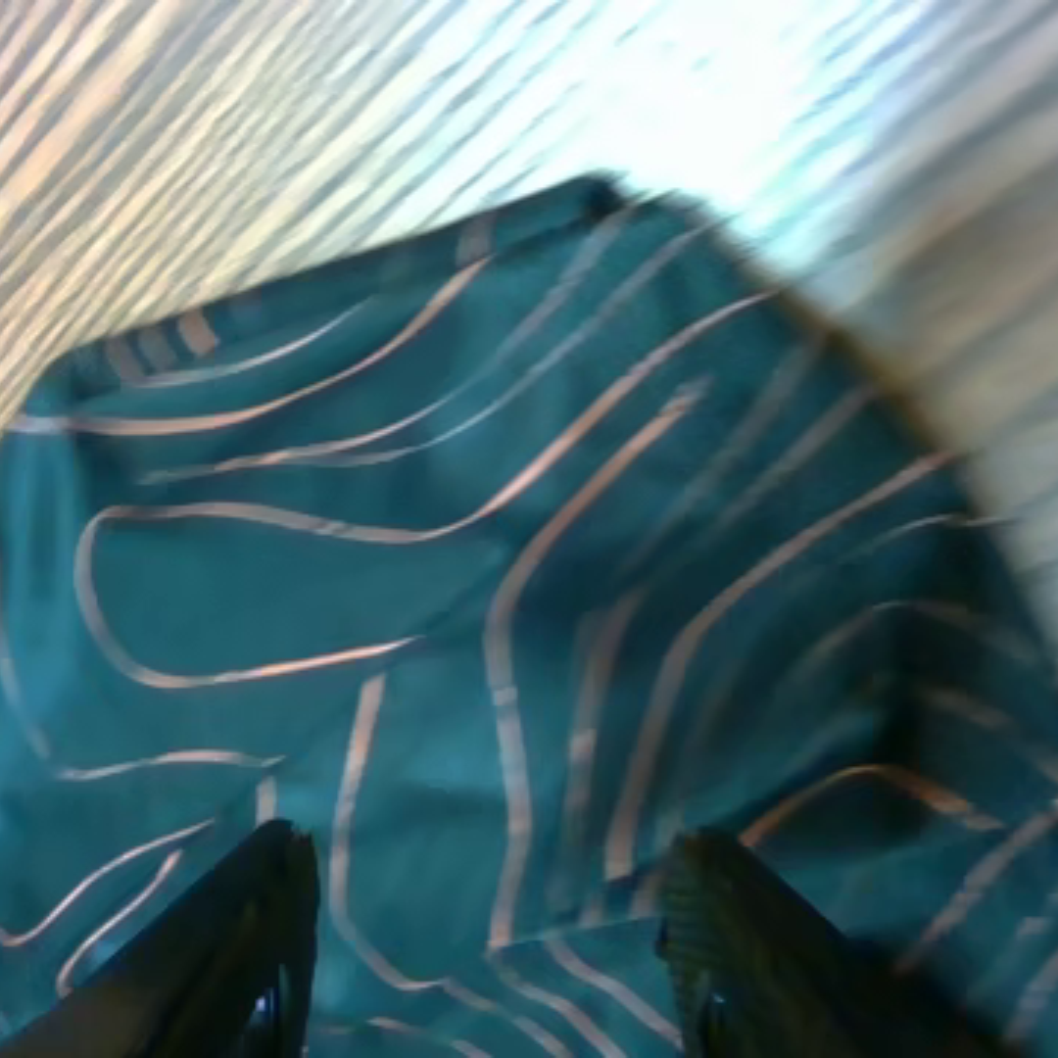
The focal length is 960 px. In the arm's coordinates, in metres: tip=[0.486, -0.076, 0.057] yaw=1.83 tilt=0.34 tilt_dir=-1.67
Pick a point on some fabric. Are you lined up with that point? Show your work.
Fabric: pixel (459, 556)
Going straight down, the gripper lands at: (608, 642)
Gap right in the image: about -0.024 m
Gap up in the image: about 0.011 m
Image right, in the arm's axes = (cos(yaw), sin(yaw)) = (cos(1.83), sin(1.83)) = (-0.256, 0.967)
Image up, in the arm's axes = (-sin(yaw), cos(yaw)) = (-0.967, -0.256)
Move = gap right * image right + gap up * image up = -0.024 * (-0.256, 0.967) + 0.011 * (-0.967, -0.256) = (-0.004, -0.026) m
Target = tip + move = (0.486, -0.076) + (-0.004, -0.026) = (0.482, -0.102) m
Length of the move = sqrt((-0.004)^2 + (-0.026)^2) = 0.026 m
Lined up (within 0.02 m)? 0.026 >= 0.02, so no
